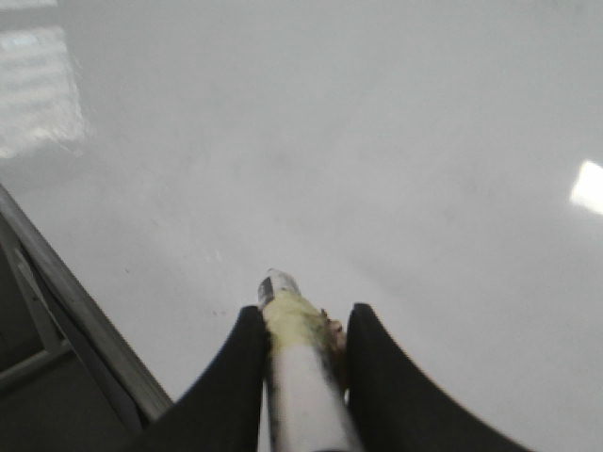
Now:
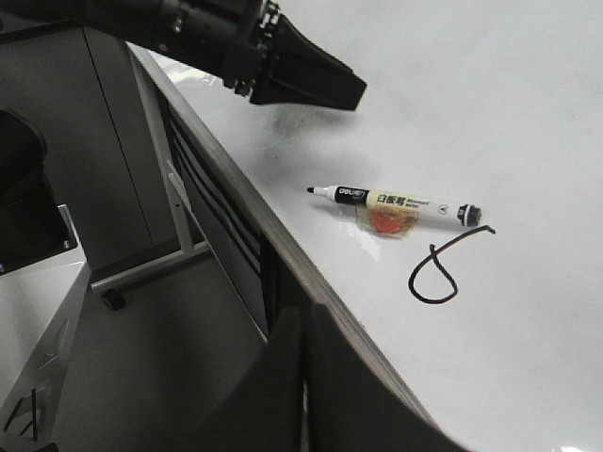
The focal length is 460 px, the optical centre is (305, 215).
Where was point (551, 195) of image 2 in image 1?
[444, 307]
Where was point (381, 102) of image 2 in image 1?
[246, 199]
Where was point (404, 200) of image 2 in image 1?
hidden
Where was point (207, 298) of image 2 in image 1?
[82, 401]
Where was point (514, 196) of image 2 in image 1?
[405, 310]
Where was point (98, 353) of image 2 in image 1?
out of view
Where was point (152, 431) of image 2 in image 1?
out of view
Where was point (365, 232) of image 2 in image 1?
hidden
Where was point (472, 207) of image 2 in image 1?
hidden
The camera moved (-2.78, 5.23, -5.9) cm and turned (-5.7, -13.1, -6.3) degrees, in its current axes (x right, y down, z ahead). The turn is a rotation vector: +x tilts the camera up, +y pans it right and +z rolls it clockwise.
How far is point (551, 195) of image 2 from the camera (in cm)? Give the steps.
Match in image 1: (444, 307)
Lens distortion: small
With the camera's turn undone = (444, 307) rotated by (5.7, 13.1, 6.3) degrees = (556, 289)
Parallax in y = 289 - 195 = 94 px
Pixels from centre = 289 - 215 = 74 px
Depth = (focal length · move down - pixels from centre · move ahead) / parallax = (460 · 5.23 - 74 · (-5.9)) / 94 = (2405.8 - (-436.6)) / 94 = 2842.4 / 94 = 30.2 cm
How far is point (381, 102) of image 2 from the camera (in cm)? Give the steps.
Match in image 1: (246, 199)
Lens distortion: small
With the camera's turn undone = (246, 199) rotated by (5.7, 13.1, 6.3) degrees = (356, 152)
Parallax in y = 152 - 102 = 50 px
Pixels from centre = 152 - 215 = -63 px
Depth = (focal length · move down - pixels from centre · move ahead) / parallax = (460 · 5.23 - (-63) · (-5.9)) / 50 = (2405.8 - 371.7) / 50 = 2034.1 / 50 = 40.7 cm
